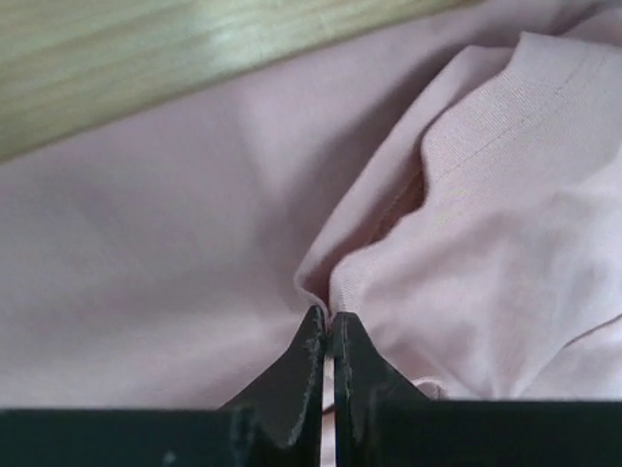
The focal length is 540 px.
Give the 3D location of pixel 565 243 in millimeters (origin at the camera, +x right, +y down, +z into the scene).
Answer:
(102, 4, 208)

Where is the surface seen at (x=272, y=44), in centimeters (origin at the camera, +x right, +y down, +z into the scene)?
(-1.0, -5.2, 14.9)

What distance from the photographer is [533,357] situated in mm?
206

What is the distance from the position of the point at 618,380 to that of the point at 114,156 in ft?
0.786

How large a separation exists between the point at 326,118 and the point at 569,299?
132 mm

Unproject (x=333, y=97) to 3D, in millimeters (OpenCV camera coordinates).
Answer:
(7, -40, 157)

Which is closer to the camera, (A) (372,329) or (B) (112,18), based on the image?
(B) (112,18)

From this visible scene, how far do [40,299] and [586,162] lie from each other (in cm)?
18.0

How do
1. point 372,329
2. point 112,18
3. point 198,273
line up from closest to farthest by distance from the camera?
point 112,18, point 198,273, point 372,329

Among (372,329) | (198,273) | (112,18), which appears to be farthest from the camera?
(372,329)

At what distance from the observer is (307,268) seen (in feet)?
0.537

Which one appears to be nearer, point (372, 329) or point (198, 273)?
point (198, 273)

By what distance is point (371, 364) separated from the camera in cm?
9.9

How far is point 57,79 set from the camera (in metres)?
0.132

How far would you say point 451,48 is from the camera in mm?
168

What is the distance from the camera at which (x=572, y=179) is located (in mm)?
193

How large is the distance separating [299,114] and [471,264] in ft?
0.275

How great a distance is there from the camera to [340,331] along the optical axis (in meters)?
0.121

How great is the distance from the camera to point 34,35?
0.418 feet

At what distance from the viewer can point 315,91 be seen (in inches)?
6.10

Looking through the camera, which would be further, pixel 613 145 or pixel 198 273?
pixel 613 145

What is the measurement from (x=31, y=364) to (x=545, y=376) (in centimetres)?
19.8

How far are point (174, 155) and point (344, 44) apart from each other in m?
0.058
